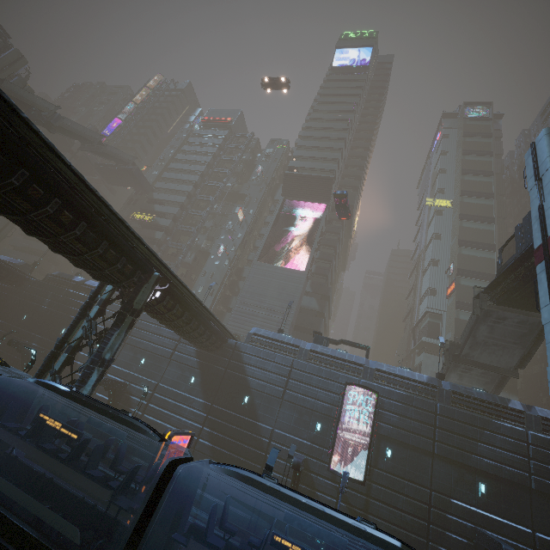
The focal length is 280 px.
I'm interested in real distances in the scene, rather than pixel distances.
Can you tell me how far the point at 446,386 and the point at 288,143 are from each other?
185 feet

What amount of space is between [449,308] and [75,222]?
4871cm

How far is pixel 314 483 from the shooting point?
20.8 metres

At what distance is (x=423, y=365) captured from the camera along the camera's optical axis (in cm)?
4119

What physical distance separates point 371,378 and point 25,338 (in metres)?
38.3

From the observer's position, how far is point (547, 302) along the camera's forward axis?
522 inches

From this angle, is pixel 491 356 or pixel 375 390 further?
pixel 491 356

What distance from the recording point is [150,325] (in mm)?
29984

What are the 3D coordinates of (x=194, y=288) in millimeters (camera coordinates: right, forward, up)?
(-13651, 46719, -2263)

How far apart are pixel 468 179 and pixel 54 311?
236 ft

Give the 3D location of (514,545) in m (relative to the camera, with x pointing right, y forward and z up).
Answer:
(15.23, 17.50, -17.20)

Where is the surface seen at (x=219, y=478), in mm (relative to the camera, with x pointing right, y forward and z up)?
(-4456, 22109, -16340)

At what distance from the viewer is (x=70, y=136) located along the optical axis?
44.8 metres

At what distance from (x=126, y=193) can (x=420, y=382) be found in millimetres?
75704

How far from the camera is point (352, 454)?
21.4 meters

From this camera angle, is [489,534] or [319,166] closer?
[489,534]

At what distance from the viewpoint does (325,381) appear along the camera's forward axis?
79.3 feet

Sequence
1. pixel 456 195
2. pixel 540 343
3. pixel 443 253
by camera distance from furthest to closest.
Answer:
pixel 456 195
pixel 443 253
pixel 540 343

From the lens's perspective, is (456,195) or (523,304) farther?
(456,195)

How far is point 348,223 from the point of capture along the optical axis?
56.8m

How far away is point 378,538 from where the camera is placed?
6910mm

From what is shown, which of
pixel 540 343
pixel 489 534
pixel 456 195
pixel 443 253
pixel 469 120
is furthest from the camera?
pixel 469 120

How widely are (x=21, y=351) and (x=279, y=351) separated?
26884mm
